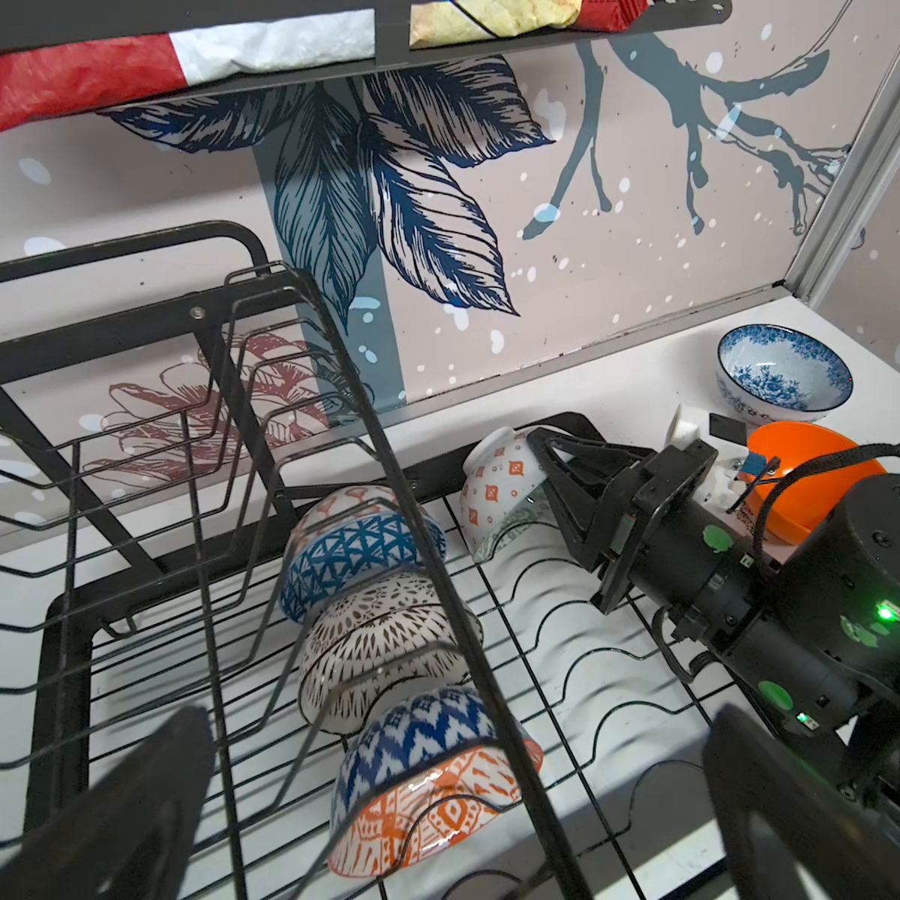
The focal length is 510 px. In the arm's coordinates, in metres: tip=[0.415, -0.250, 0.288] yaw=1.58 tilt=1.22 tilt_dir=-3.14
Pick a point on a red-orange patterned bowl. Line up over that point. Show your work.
Red-orange patterned bowl: pixel (420, 785)
Spot straight below the gripper: (450, 873)
Gap right in the picture: about -0.014 m
Gap up in the picture: about 0.021 m
Picture right, in the arm's axes = (cos(yaw), sin(yaw)) = (cos(1.58), sin(1.58)) = (-0.009, 1.000)
Picture up, in the arm's axes = (-sin(yaw), cos(yaw)) = (-1.000, -0.009)
Move = gap right * picture right + gap up * picture up = -0.014 * (-0.009, 1.000) + 0.021 * (-1.000, -0.009) = (-0.021, -0.014) m
Goal = tip + move = (0.415, -0.250) + (-0.021, -0.014) = (0.394, -0.264) m
Distance to move = sqrt((-0.021)^2 + (-0.014)^2) = 0.025 m
Lined up before moving (within 0.02 m)? 0.025 >= 0.02, so no
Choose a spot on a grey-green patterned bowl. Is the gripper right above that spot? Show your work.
Grey-green patterned bowl: pixel (495, 481)
Spot straight below the gripper: (450, 873)
Gap right in the picture: about 0.031 m
Gap up in the picture: about 0.186 m
Picture right, in the arm's axes = (cos(yaw), sin(yaw)) = (cos(1.58), sin(1.58)) = (-0.009, 1.000)
Picture up, in the arm's axes = (-sin(yaw), cos(yaw)) = (-1.000, -0.009)
Move = gap right * picture right + gap up * picture up = 0.031 * (-0.009, 1.000) + 0.186 * (-1.000, -0.009) = (-0.186, 0.029) m
Goal = tip + move = (0.415, -0.250) + (-0.186, 0.029) = (0.229, -0.221) m
Distance to move = sqrt((-0.186)^2 + 0.029^2) = 0.188 m
Lined up (within 0.02 m)? 0.188 >= 0.02, so no
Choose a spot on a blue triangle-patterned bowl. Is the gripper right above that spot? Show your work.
Blue triangle-patterned bowl: pixel (352, 545)
Spot straight below the gripper: (450, 873)
Gap right in the picture: about -0.059 m
Gap up in the picture: about 0.139 m
Picture right, in the arm's axes = (cos(yaw), sin(yaw)) = (cos(1.58), sin(1.58)) = (-0.009, 1.000)
Picture up, in the arm's axes = (-sin(yaw), cos(yaw)) = (-1.000, -0.009)
Move = gap right * picture right + gap up * picture up = -0.059 * (-0.009, 1.000) + 0.139 * (-1.000, -0.009) = (-0.138, -0.060) m
Goal = tip + move = (0.415, -0.250) + (-0.138, -0.060) = (0.277, -0.310) m
Distance to move = sqrt((-0.138)^2 + (-0.060)^2) = 0.150 m
Lined up (within 0.02 m)? 0.150 >= 0.02, so no
